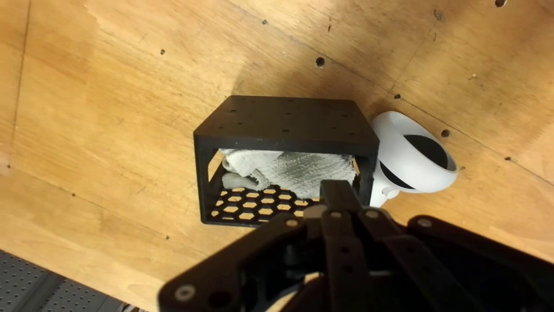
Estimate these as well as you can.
1. Are the camera and the spot at pixel (x=458, y=232) separated by more than 30 centimetres?
No
2. Next, the distance between the spot at pixel (x=388, y=191) and the white towel located at (x=315, y=170).
11.2 centimetres
3. Farther one, the spot at pixel (x=388, y=191) or the white towel located at (x=315, y=170)?
The spot at pixel (x=388, y=191)
4. What's the camera depth reading for the spot at pixel (x=535, y=88)?
32.4 centimetres
5. Work out how much farther the spot at pixel (x=451, y=211) lies from the camera than the spot at pixel (x=384, y=277) does.
29.1 centimetres
6. i need the depth for the spot at pixel (x=121, y=125)
37.7 centimetres
